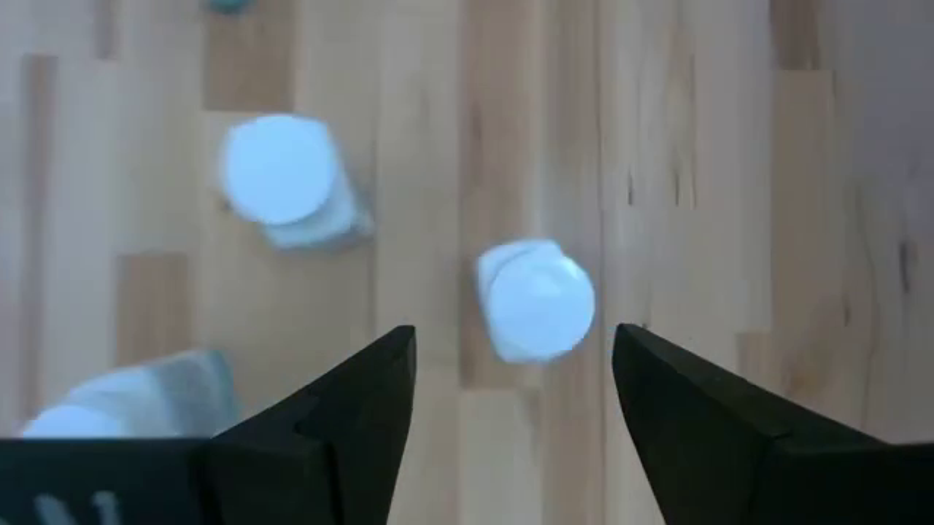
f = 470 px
Question: Tell me which way, left or right, the TCP should go for the white bottle @ x=533, y=283.
Answer: Right

Question: Tool tip moves 10 cm along its heading. Still short of the white bottle @ x=533, y=283 afterwards? (Y/N)
Answer: N

